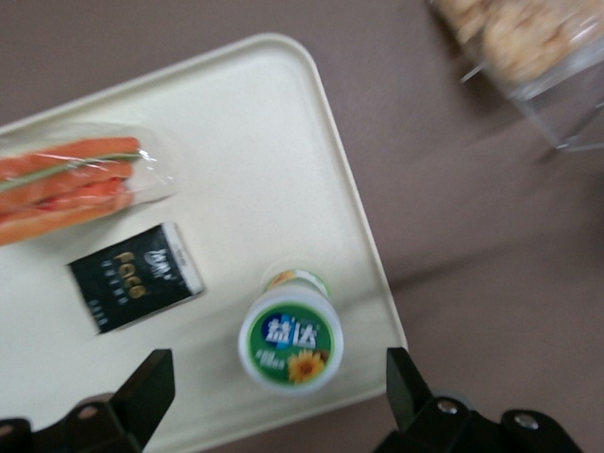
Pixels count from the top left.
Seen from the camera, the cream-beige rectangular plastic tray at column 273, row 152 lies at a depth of ten inches.
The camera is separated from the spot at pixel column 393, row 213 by ten inches.
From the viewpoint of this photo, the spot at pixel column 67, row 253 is eleven inches away.
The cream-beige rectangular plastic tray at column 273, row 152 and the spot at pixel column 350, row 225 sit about three inches from each other.
